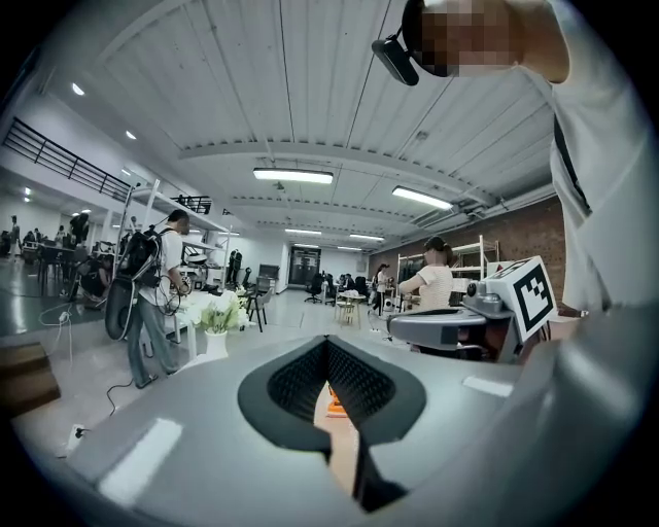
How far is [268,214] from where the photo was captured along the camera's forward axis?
4528 mm

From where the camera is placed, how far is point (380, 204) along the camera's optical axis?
3538mm

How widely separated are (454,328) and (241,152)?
8.644ft

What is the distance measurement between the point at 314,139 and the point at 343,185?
1.239 metres

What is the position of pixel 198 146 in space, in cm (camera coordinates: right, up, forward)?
(-198.8, 179.4, 169.9)

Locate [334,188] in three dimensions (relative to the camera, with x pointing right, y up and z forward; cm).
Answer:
(21.2, 149.0, 306.5)

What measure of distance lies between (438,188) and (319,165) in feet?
7.569

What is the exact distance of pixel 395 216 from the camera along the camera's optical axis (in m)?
4.000

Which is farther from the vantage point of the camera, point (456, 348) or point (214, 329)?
point (214, 329)

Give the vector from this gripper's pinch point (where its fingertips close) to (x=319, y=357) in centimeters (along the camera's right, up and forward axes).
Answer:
(-1.1, -1.3, -1.6)

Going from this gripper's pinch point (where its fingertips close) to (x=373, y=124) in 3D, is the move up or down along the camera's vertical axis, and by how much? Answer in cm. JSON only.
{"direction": "up", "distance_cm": 170.2}

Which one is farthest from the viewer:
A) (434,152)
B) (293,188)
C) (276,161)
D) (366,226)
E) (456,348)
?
(366,226)

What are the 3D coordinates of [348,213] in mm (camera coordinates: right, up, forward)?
(640, 1212, 3916)

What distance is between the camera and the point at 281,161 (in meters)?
2.201

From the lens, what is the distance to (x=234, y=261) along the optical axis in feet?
14.931

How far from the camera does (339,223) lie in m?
4.823

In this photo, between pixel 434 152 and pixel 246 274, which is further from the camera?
pixel 246 274

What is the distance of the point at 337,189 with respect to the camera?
10.189ft

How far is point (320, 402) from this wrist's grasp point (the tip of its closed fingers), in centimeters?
45.2

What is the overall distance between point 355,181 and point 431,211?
87.10 inches

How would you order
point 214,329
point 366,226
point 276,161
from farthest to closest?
1. point 366,226
2. point 276,161
3. point 214,329

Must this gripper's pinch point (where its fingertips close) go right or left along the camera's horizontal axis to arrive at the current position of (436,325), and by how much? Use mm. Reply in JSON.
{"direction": "right", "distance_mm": 101}

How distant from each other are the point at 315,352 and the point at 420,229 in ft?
16.973

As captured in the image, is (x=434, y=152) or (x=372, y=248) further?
(x=372, y=248)

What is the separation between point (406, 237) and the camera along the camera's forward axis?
4914 mm

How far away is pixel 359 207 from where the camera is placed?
383.7cm

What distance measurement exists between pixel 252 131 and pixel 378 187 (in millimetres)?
2411
